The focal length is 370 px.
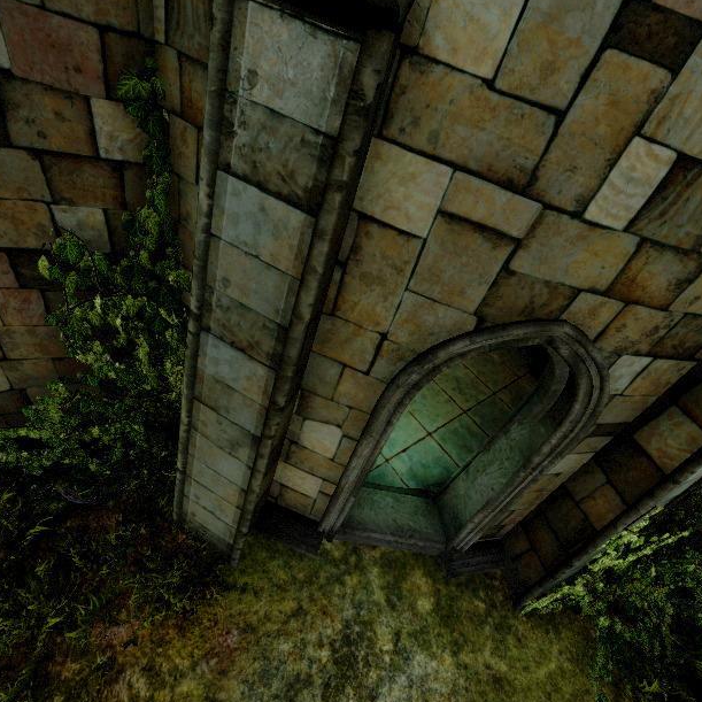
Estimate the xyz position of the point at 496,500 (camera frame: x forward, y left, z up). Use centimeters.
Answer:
(428, -172, -176)

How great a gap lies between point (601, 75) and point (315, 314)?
84.3 inches

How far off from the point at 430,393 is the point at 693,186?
585 centimetres

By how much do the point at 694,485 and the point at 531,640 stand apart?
2.88 m

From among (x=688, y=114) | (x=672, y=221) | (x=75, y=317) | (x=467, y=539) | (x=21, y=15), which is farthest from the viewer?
(x=467, y=539)

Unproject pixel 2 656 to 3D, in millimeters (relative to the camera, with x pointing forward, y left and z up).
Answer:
(3366, 3190, -2803)

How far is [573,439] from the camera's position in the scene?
3519mm

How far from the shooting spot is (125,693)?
139 inches

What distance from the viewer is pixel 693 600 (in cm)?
547

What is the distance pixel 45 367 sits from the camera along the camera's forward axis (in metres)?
4.19

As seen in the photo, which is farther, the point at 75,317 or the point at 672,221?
the point at 75,317

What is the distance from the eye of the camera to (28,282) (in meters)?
3.58

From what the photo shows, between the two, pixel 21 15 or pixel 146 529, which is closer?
pixel 21 15

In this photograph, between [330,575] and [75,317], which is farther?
[330,575]

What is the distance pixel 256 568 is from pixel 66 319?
3.60m

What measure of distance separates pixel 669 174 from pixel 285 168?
6.99ft

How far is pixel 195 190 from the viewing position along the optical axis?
317 cm

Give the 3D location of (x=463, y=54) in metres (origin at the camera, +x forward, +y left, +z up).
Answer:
(1.92, -0.58, 1.53)

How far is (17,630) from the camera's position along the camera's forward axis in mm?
3565

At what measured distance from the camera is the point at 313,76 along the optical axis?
176 centimetres

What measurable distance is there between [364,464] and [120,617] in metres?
3.06

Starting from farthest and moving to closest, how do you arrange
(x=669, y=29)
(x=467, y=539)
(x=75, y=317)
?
(x=467, y=539) → (x=75, y=317) → (x=669, y=29)

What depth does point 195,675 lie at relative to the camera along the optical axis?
3740 mm
